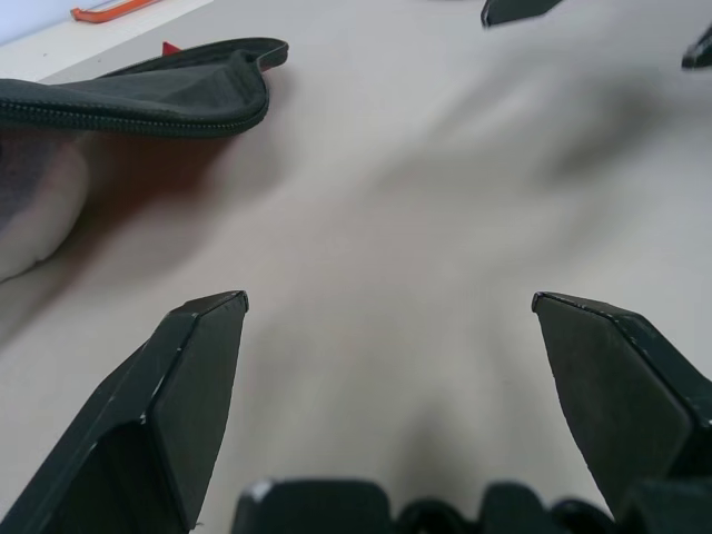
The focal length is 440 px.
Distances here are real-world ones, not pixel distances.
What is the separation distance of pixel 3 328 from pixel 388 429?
177 mm

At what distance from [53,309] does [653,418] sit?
219 mm

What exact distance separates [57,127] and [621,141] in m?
0.233

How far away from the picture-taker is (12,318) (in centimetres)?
19.3

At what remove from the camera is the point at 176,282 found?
189 millimetres

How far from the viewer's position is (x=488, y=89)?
248mm

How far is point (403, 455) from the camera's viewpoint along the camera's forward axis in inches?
4.83

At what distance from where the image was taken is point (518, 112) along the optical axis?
0.229m

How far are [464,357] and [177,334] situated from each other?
0.095 m

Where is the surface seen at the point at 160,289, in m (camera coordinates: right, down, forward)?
(-0.084, 0.009, 0.187)

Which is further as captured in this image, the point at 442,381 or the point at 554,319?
the point at 442,381

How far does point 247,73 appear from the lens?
228 mm

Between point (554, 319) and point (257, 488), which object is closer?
point (257, 488)

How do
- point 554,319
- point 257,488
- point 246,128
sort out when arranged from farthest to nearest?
point 246,128
point 554,319
point 257,488

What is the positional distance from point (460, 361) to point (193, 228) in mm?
142

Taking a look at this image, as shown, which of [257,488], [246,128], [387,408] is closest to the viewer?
[257,488]

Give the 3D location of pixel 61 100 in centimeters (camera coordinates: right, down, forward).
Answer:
(-10.2, -5.8, 14.9)

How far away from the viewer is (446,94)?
0.828ft

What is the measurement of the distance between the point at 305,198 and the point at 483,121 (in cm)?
10.3

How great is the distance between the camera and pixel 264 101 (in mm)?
210

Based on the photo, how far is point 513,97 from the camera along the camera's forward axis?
23.9cm

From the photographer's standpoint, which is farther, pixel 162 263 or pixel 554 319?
pixel 162 263

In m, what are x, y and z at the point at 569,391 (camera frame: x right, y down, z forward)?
(0.043, 0.025, 0.088)
